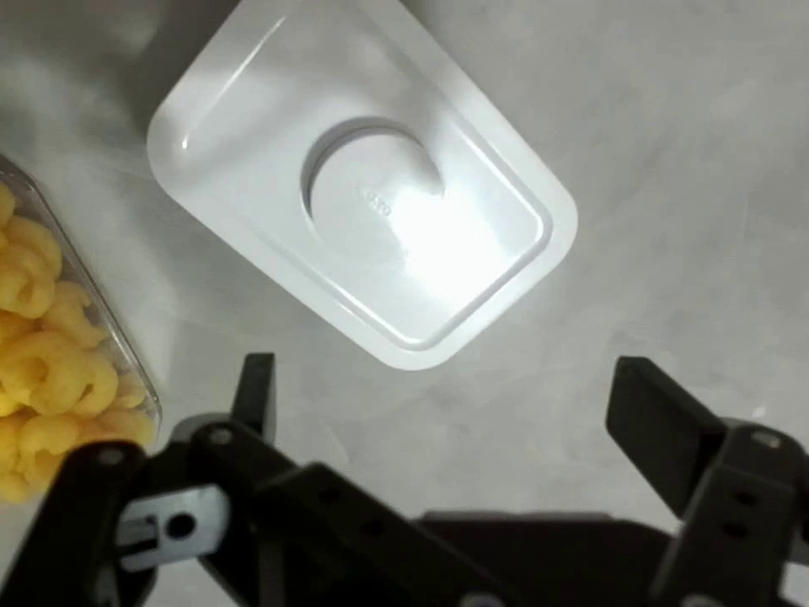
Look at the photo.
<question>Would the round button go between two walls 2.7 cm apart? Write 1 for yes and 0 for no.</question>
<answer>0</answer>
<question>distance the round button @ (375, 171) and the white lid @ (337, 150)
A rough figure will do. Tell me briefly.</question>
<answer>Best guess: 2 cm.</answer>
